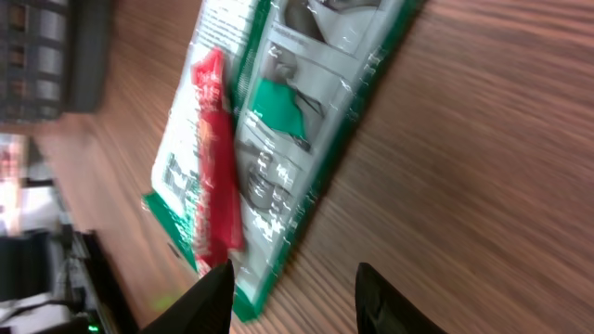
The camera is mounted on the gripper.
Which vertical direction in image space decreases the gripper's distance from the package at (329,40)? up
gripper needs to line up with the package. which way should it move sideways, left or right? right
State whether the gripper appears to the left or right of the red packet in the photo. right
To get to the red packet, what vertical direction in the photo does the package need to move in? down
